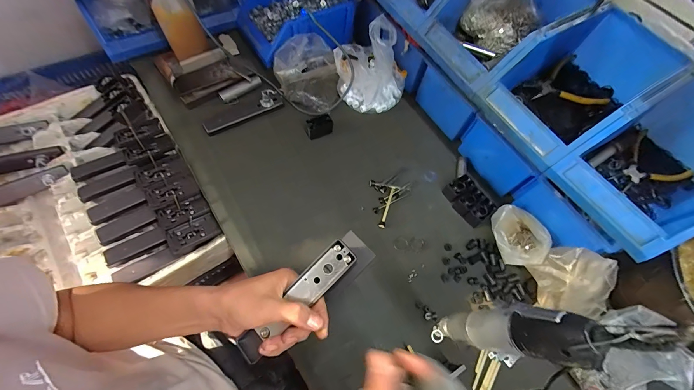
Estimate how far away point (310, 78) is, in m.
0.59
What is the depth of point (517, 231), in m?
0.51
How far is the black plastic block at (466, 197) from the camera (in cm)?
56.6
